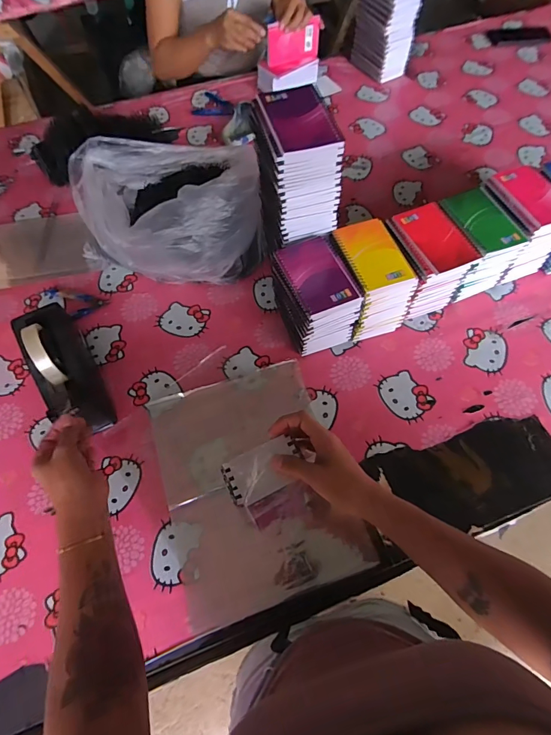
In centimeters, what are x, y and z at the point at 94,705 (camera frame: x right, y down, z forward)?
(-15.2, 28.3, 33.0)

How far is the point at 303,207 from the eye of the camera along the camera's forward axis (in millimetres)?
573

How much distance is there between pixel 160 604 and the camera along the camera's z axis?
0.513 m

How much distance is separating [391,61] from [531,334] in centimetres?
83.8

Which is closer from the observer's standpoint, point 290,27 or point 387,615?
point 387,615

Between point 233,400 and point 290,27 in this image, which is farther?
point 290,27

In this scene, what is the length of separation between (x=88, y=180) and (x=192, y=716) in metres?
1.480

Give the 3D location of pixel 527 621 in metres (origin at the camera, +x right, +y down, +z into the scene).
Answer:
(0.232, 0.234, 0.362)

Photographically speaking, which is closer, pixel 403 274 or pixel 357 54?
pixel 403 274

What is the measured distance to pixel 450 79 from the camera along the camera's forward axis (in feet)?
3.544

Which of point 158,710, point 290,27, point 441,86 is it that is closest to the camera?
point 290,27

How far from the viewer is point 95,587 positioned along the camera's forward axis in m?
0.395

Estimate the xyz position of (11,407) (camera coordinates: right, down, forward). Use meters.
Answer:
(-0.436, 0.067, 0.650)

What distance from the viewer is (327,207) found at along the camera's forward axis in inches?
23.09

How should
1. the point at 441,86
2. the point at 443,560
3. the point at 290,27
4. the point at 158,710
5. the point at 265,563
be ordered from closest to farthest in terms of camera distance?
the point at 443,560 → the point at 265,563 → the point at 290,27 → the point at 441,86 → the point at 158,710

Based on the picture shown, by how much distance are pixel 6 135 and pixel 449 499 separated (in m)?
1.291

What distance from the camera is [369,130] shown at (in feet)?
3.220

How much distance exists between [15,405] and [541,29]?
1743mm

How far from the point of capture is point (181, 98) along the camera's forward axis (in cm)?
106.1

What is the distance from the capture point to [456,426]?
615mm

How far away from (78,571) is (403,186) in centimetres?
91.3

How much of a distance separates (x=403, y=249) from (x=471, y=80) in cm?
83.5

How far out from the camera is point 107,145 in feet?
2.470
